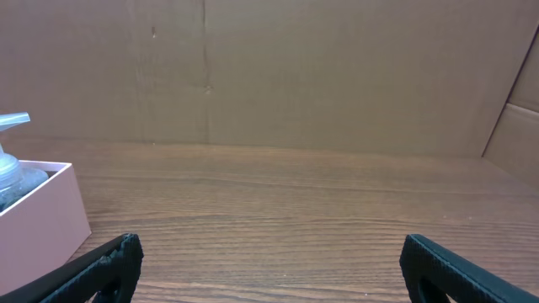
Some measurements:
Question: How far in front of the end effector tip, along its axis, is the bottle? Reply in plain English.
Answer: The bottle is 16.4 cm ahead.

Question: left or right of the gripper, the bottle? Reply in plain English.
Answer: Hmm, left.

